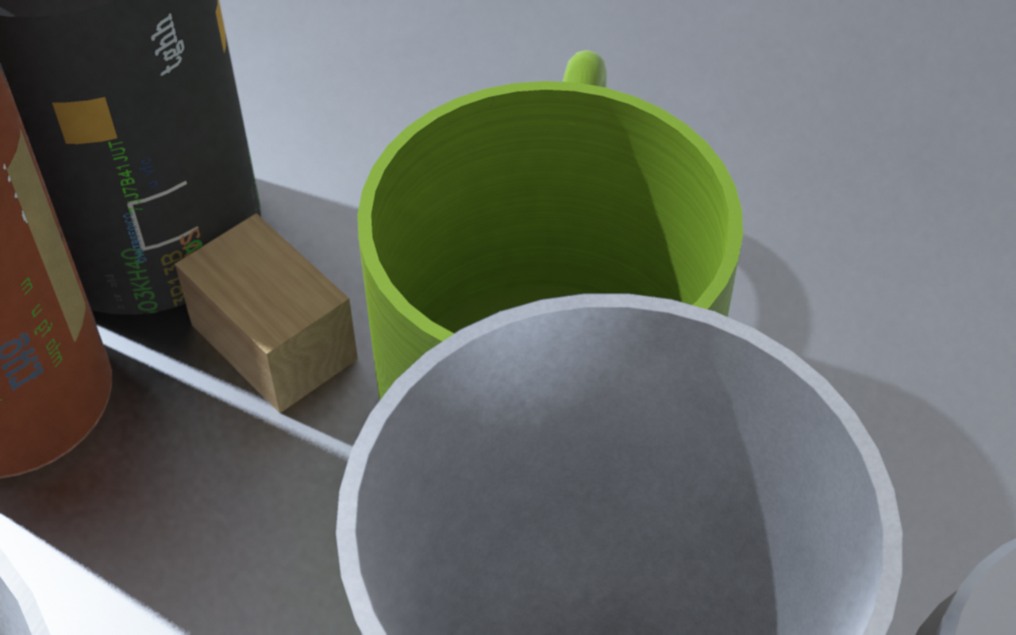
Q: I'm wondering how far the block at (x=268, y=311) is from the surface at (x=699, y=216).
A: ~0.111 metres
Q: I need to know if the surface at (x=523, y=547) is closer than 0.2 metres to the camera. (Y/N)
A: N
Q: distance camera the surface at (x=29, y=311)
A: ~0.330 metres
Q: the depth at the block at (x=268, y=311)?
A: ~0.369 metres
Q: How far away from the viewer does the surface at (x=657, y=142) sit?
A: ~0.345 metres
Q: How far off is the surface at (x=582, y=374) from whoever took this picture?
A: ~0.269 metres
Q: How far away does the surface at (x=105, y=42) sit from the point where this was shot?
A: ~0.323 metres
Q: distance from the surface at (x=105, y=42) to the surface at (x=523, y=547)?
A: ~0.145 metres
